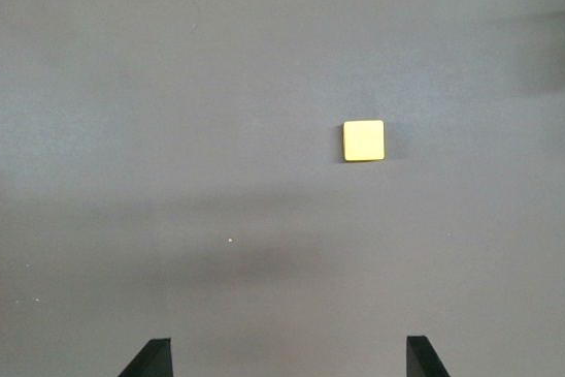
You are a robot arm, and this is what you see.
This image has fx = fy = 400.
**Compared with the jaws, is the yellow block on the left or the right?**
right

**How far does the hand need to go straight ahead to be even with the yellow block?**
approximately 352 mm

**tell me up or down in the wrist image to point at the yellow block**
up

